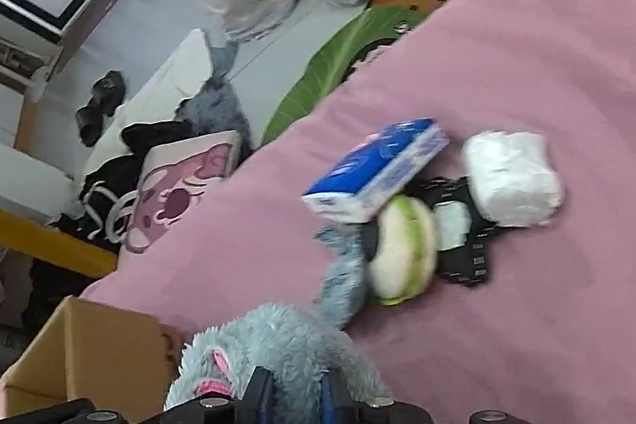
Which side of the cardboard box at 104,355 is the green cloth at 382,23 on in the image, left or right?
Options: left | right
right
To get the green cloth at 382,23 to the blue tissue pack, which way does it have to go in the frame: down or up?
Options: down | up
down
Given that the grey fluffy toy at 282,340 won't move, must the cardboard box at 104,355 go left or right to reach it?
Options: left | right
right
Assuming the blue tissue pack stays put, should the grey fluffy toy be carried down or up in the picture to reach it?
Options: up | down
up
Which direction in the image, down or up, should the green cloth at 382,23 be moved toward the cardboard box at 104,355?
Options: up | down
down
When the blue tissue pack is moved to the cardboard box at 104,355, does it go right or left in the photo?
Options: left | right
left
